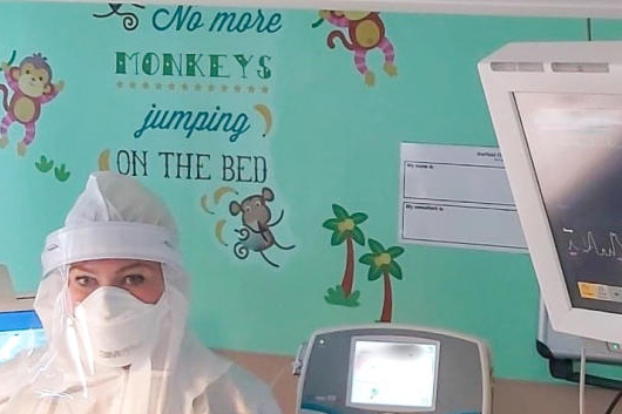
the white face mask seen at (116, 327) broader than 9.8 cm
Answer in JSON.
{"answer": true}
how far away is the white face mask seen at (116, 327) from the camera in this shot
I need it in cm. Answer in JSON.
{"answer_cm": 271}
